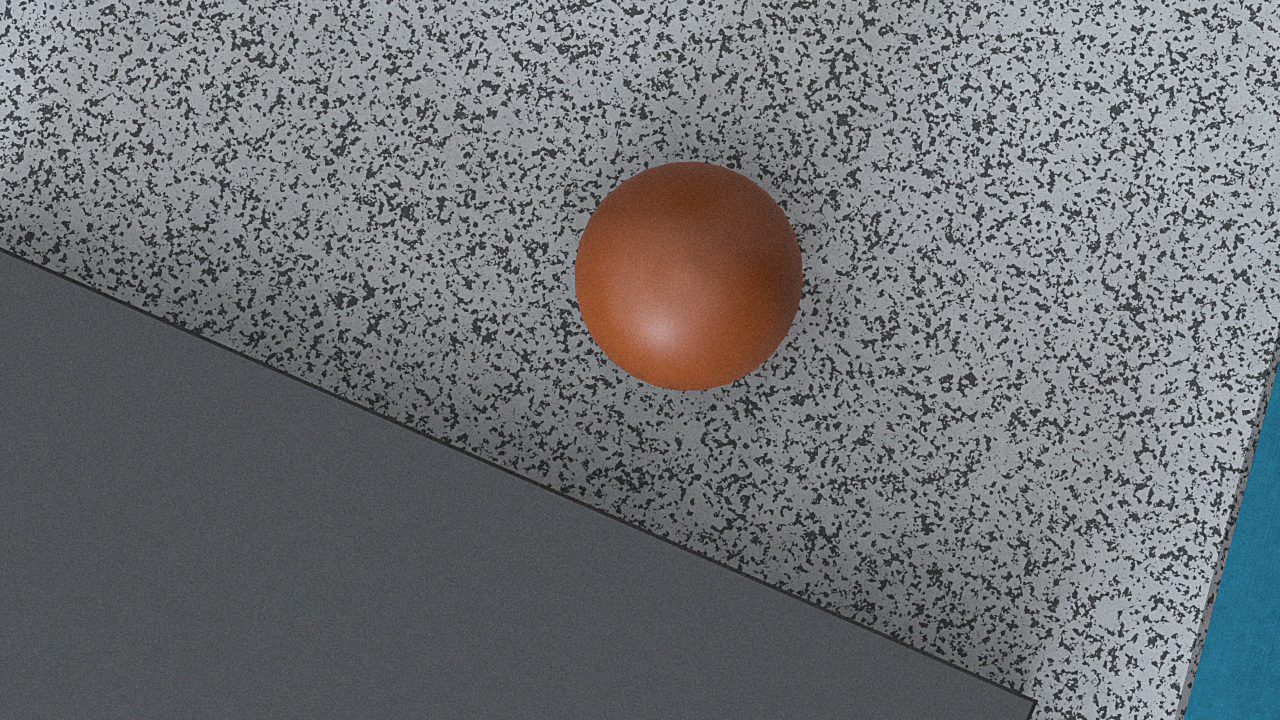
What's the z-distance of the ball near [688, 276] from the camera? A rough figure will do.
It's roughly 1.13 m from the lens.

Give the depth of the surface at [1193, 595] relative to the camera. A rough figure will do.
Roughly 1.17 m.

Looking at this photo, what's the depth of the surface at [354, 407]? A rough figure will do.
1.14 m.

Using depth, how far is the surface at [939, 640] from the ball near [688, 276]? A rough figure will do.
Around 0.10 m.

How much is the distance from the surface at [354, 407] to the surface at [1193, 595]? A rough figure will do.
It comes to 0.18 m.

